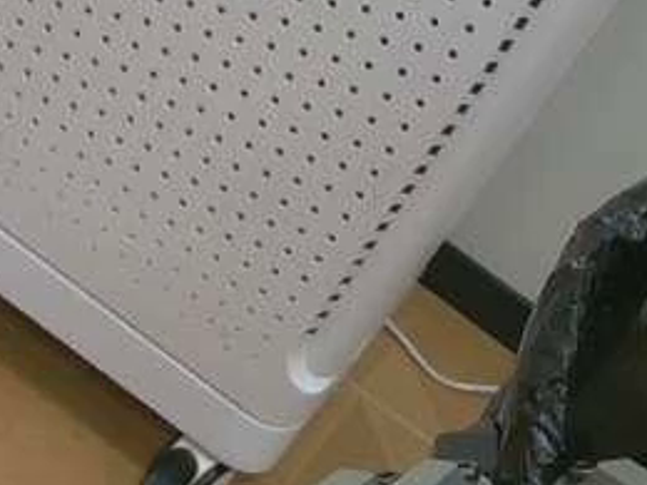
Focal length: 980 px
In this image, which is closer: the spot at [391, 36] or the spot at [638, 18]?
spot at [391, 36]
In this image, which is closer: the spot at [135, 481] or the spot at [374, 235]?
spot at [374, 235]
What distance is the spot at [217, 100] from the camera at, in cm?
56.2
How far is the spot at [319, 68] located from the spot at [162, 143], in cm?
11.0
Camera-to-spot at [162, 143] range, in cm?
58.4
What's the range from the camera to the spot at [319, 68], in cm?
53.2
